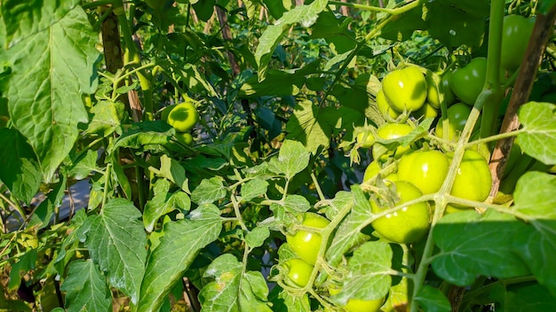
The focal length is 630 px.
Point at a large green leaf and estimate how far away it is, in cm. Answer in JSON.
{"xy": [119, 245], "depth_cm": 75.6}
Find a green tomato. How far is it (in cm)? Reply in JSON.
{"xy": [403, 217], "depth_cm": 59.6}
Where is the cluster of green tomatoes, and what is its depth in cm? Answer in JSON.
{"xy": [181, 120], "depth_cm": 98.8}
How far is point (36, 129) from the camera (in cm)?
55.7
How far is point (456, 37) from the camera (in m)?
0.801
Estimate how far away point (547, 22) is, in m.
0.577
